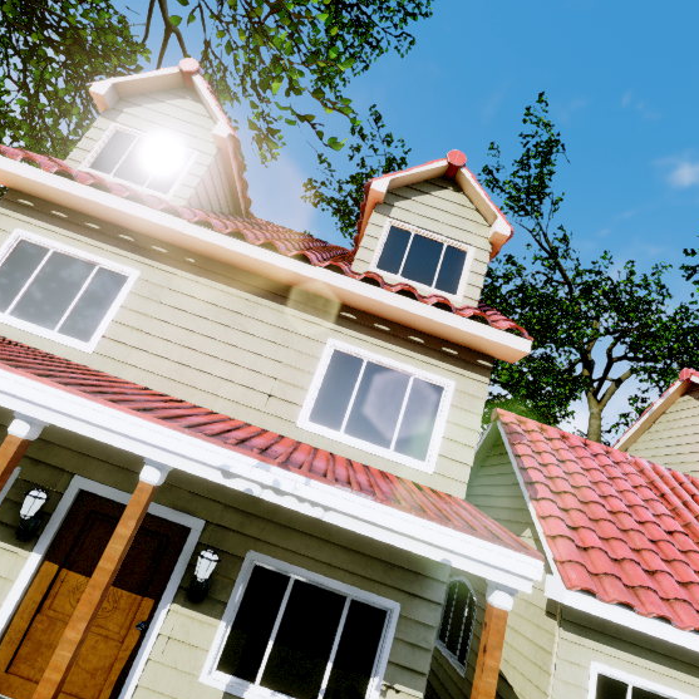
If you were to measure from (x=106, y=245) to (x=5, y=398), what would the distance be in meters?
3.46

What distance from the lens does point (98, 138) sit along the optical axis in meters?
6.75

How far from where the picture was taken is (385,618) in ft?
16.2

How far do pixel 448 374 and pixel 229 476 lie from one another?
12.1ft

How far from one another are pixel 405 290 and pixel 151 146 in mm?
5020

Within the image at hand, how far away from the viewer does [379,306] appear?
5927 millimetres

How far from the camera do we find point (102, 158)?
22.0 feet

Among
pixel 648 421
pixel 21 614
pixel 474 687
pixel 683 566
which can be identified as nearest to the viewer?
pixel 474 687

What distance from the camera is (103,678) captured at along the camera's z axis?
4.48 m

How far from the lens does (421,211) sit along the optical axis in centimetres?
696

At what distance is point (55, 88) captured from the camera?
11.9 meters

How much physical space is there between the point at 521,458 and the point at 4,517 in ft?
27.6

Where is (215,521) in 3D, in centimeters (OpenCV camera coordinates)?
(-168, 215, 505)

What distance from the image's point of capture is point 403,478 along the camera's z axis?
213 inches

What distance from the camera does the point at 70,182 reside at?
587 cm

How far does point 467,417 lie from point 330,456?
7.02 feet

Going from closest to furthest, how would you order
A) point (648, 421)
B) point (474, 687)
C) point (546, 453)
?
point (474, 687)
point (546, 453)
point (648, 421)

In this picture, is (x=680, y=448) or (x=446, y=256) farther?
(x=680, y=448)

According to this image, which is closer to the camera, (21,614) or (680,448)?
(21,614)

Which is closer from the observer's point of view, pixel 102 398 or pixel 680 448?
pixel 102 398

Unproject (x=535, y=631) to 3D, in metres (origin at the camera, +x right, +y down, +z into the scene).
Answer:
(2.93, 4.45, 6.34)

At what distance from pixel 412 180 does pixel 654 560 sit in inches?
296

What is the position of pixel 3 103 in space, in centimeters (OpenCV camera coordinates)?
(-996, -709, 1155)
